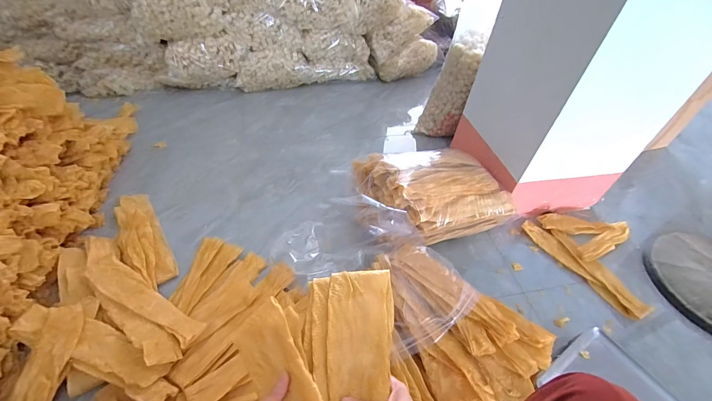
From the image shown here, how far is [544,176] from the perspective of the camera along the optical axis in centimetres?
128.8

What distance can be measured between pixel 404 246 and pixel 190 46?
117.5cm

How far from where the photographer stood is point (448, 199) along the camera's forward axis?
896mm

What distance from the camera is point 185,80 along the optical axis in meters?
1.437

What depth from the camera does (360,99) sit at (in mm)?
1624

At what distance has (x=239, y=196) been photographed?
1.104m

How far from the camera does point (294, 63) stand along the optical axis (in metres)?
1.522

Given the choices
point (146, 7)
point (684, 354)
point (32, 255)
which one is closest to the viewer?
point (32, 255)

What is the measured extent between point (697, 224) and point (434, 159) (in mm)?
1065

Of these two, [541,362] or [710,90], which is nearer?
[541,362]

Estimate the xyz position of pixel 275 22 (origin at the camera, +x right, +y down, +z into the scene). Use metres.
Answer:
(-0.338, -0.746, 1.400)

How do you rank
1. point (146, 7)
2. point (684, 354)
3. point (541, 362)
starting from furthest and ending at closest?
1. point (146, 7)
2. point (684, 354)
3. point (541, 362)

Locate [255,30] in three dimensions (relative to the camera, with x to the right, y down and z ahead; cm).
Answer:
(-42.0, -71.1, 139.9)

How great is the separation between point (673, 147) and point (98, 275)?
85.24 inches

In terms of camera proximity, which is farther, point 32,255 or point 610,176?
point 610,176

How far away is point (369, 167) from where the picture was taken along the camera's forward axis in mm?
971

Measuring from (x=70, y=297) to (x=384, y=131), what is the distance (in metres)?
1.209

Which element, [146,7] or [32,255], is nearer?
[32,255]

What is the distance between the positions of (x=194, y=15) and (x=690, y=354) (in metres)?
1.901

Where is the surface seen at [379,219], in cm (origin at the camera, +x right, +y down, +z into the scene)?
(6.1, 4.9, 85.4)

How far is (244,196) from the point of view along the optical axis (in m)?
1.106

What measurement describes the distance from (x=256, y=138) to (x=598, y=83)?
4.053 ft

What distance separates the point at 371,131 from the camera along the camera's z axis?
1.471m
